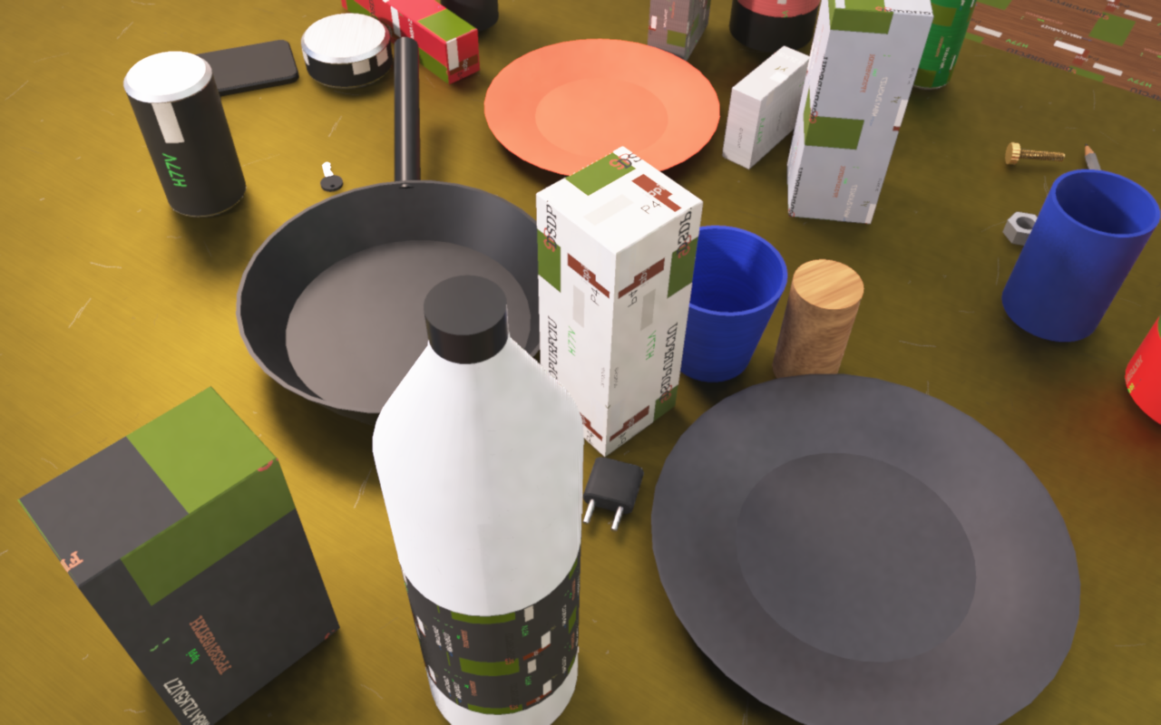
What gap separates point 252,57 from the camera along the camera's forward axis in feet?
3.282

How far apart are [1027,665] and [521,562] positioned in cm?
33.9

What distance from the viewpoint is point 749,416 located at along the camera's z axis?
70.5 centimetres

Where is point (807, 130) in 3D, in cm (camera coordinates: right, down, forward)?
(18.0, -18.4, 80.0)

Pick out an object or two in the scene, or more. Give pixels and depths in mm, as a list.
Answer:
- plate (600, 105): 963 mm
- mug (1077, 256): 718 mm

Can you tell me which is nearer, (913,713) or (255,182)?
(913,713)

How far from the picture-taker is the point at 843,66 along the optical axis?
75.4 cm

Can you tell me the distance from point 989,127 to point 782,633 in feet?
1.904

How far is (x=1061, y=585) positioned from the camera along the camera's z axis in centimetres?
61.9

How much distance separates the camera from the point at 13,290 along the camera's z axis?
799 millimetres

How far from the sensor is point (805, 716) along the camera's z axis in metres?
0.562

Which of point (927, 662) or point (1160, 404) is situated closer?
point (927, 662)

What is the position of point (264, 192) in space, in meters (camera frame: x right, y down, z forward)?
(-0.275, -0.148, 0.880)

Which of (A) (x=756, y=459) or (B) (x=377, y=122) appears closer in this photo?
(A) (x=756, y=459)

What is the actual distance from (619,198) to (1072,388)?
1.294ft

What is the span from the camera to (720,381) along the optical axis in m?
0.747

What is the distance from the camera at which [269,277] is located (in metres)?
0.770

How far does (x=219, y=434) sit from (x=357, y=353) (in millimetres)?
270
